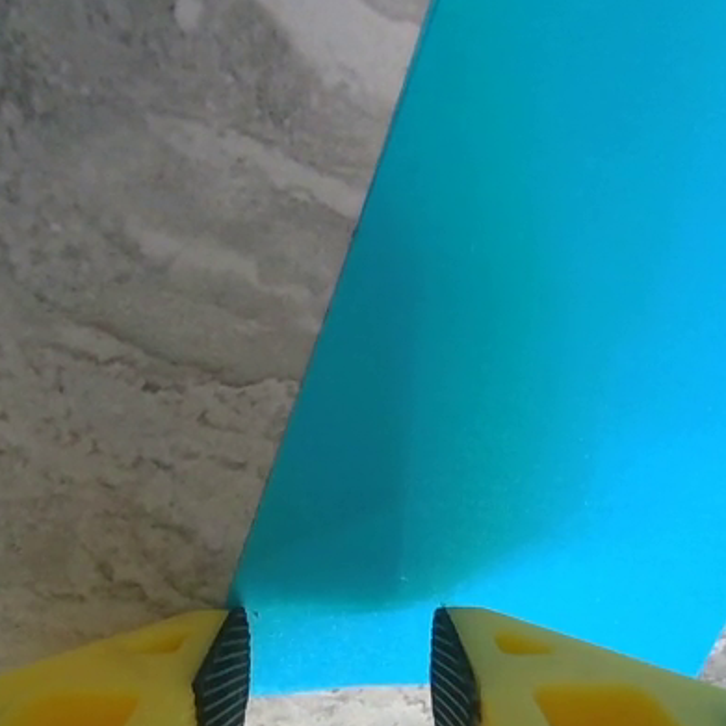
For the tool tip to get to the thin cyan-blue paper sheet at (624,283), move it 3.6 centimetres to the right, 4.2 centimetres up and 1.9 centimetres forward.
